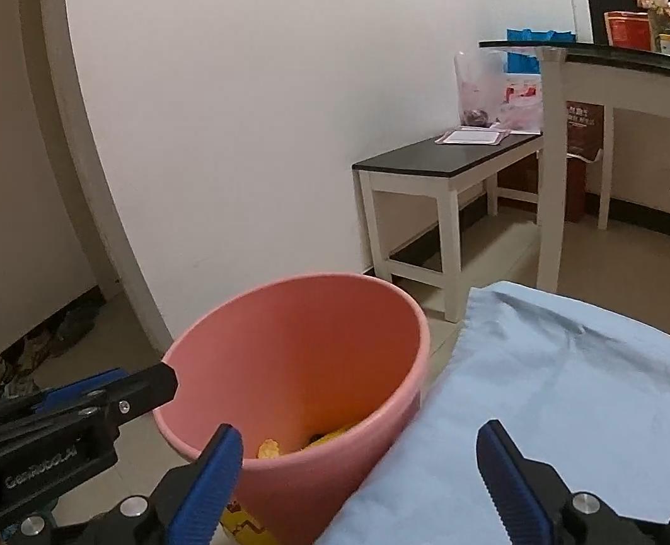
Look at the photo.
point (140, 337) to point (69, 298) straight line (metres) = 0.635
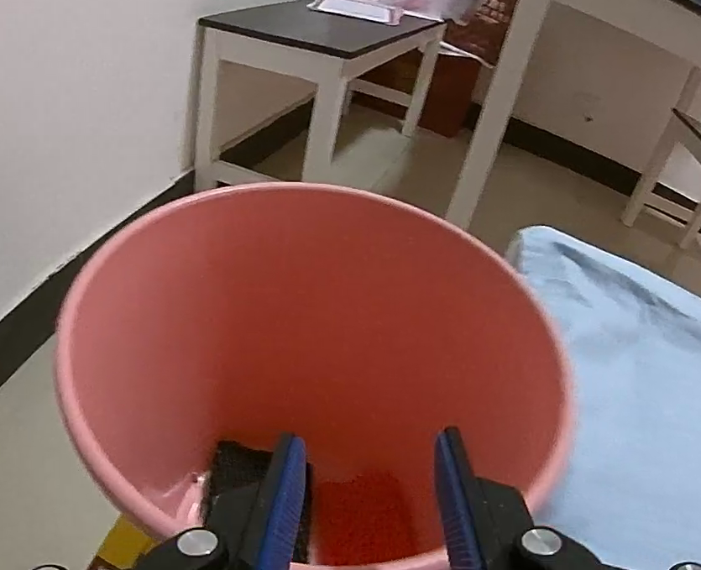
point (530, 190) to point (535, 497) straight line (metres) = 1.595
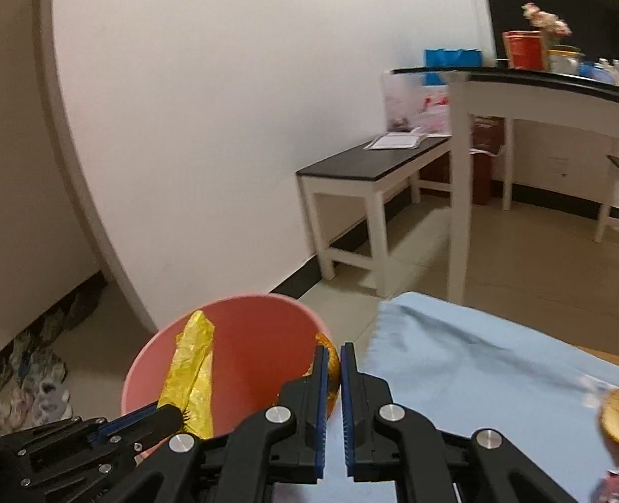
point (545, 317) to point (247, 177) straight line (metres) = 1.086
